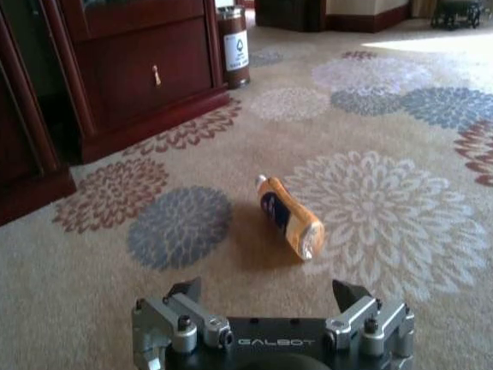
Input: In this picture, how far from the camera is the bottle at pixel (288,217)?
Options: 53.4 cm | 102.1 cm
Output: 53.4 cm
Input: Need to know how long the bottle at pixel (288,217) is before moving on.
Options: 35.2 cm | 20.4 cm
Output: 20.4 cm
